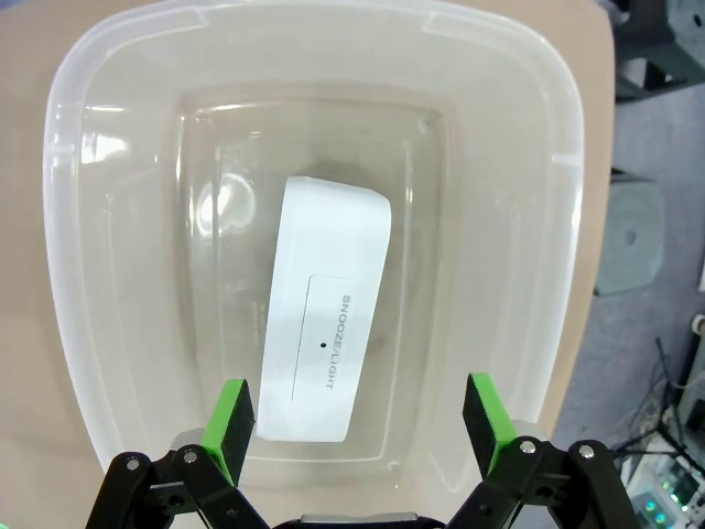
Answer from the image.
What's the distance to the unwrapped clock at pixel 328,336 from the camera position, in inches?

7.8in

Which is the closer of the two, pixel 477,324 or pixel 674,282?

pixel 477,324

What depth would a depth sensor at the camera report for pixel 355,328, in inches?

7.8in

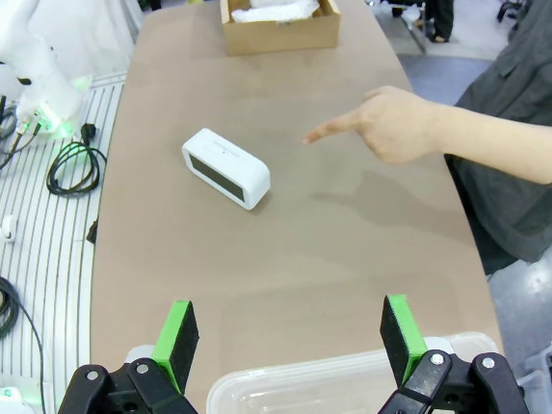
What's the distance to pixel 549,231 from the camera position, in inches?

21.3in

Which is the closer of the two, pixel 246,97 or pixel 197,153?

pixel 197,153

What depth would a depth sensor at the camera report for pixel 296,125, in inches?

24.0in

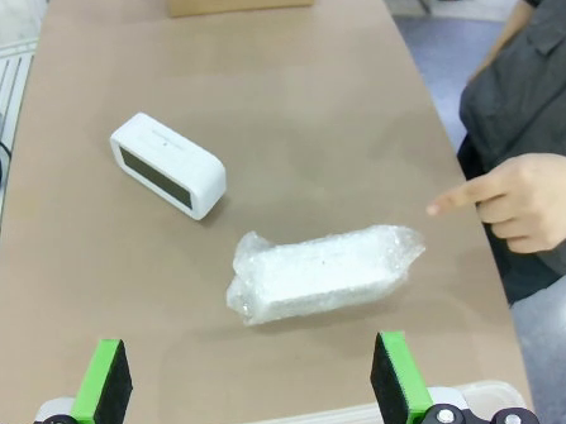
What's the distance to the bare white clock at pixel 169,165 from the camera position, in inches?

18.7in

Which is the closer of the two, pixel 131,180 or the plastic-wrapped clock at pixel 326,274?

the plastic-wrapped clock at pixel 326,274

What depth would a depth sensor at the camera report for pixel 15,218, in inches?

20.0in

